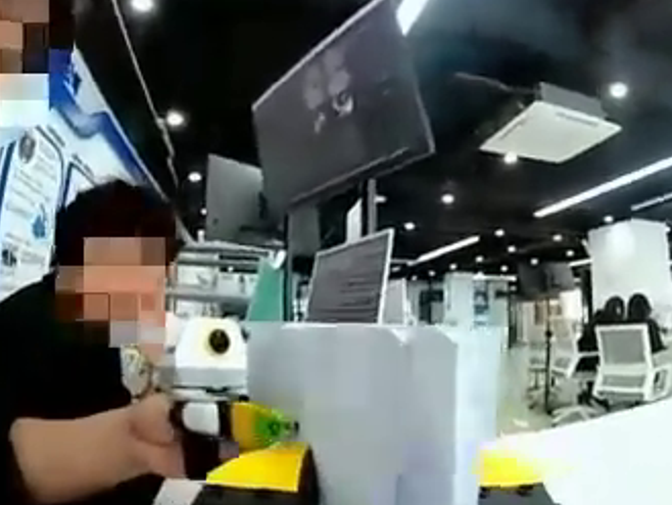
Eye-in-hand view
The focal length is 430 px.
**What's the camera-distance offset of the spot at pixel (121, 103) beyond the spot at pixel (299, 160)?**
222 centimetres

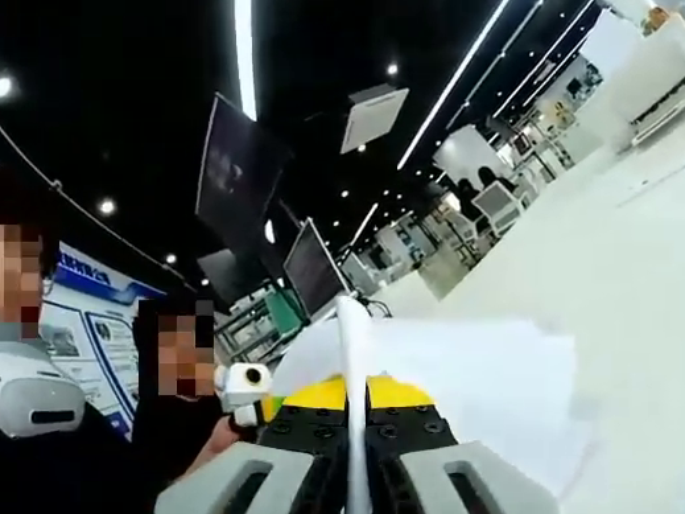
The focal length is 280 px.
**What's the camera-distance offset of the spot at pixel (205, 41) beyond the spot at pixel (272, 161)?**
72 centimetres

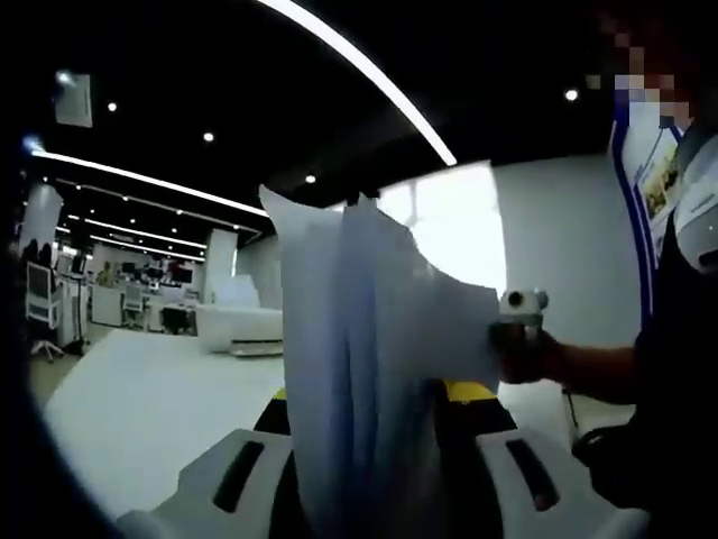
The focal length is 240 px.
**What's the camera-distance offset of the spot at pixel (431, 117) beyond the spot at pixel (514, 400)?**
188 centimetres

